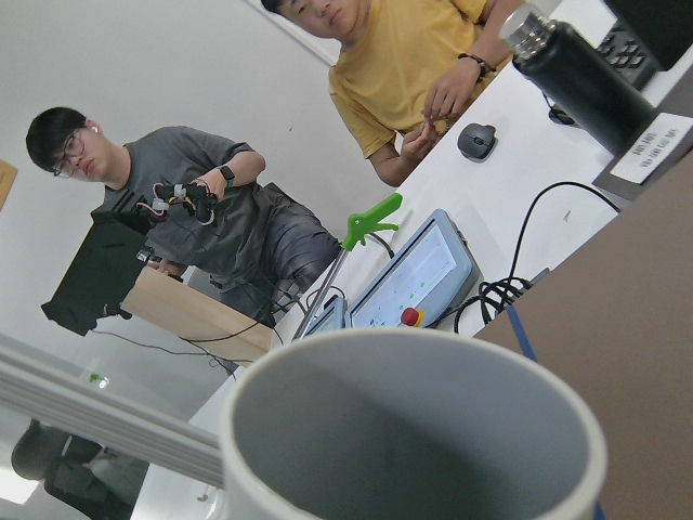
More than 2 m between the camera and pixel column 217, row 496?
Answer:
No.
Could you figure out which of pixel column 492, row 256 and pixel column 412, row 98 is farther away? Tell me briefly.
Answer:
I think pixel column 412, row 98.
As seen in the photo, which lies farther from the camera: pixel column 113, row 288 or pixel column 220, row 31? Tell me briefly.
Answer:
My answer is pixel column 220, row 31.
